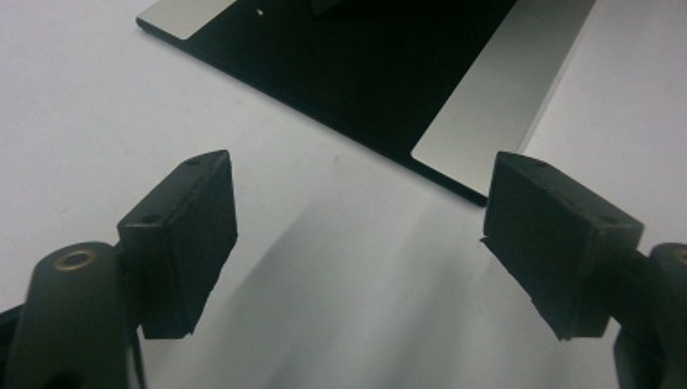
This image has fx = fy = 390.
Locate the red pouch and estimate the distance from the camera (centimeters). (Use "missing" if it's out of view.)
missing
Find the white desk. Give the pixel, then the depth in centimeters. (Use "missing" if it's out of view.)
column 66, row 95, 14 centimetres
Distance from camera: which is greater, the spot at pixel column 213, row 373 or the spot at pixel column 441, row 127?
the spot at pixel column 441, row 127
